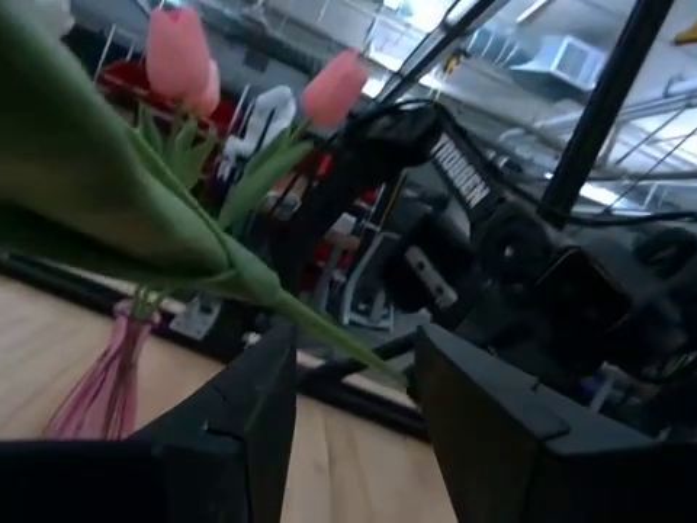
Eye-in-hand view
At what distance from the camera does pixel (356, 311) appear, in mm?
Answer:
3123 millimeters
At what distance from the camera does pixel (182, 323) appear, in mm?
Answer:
683 millimeters
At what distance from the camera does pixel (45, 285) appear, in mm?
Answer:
629 millimeters
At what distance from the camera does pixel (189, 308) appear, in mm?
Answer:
749 millimeters
